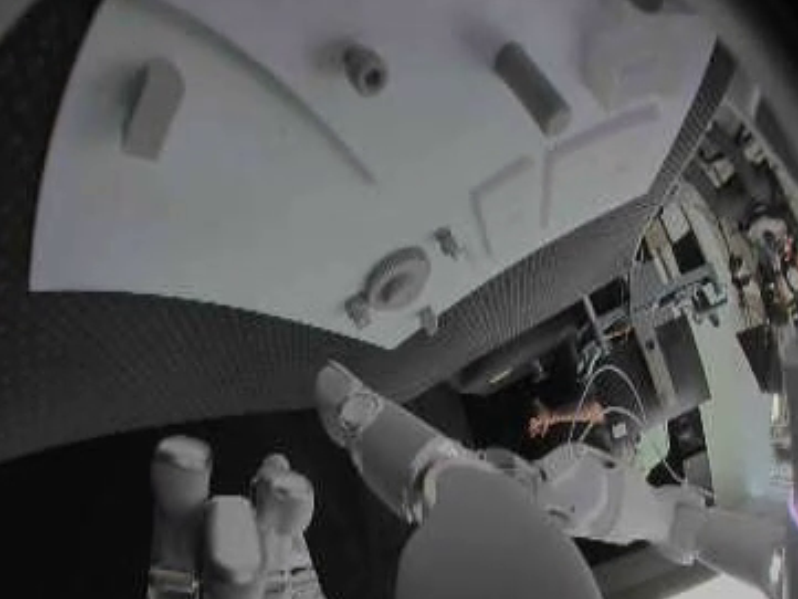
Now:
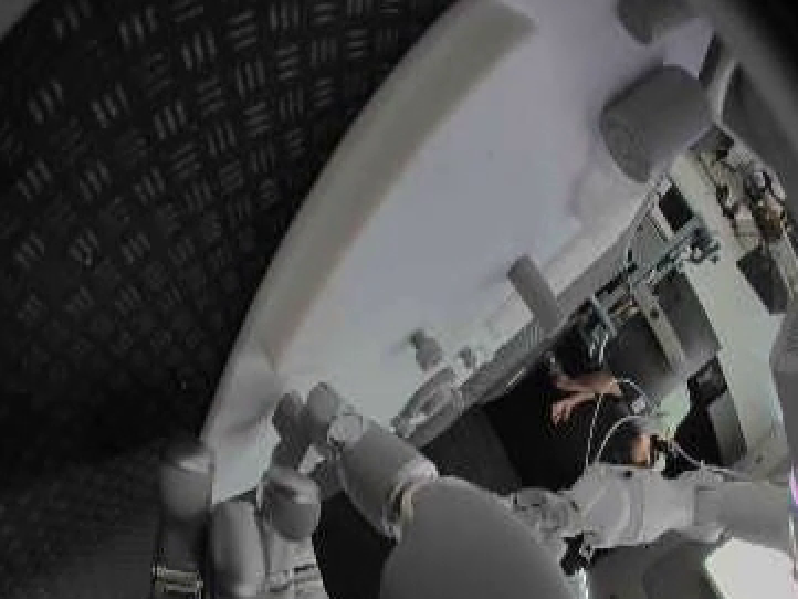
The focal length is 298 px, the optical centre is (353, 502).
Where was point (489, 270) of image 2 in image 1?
[465, 33]
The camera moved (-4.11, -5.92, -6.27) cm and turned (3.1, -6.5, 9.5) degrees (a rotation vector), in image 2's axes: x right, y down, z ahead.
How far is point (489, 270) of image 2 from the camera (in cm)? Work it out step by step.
Match in image 1: (465, 33)
Lens distortion: too large to triangulate
Depth ≈ 12.0 cm
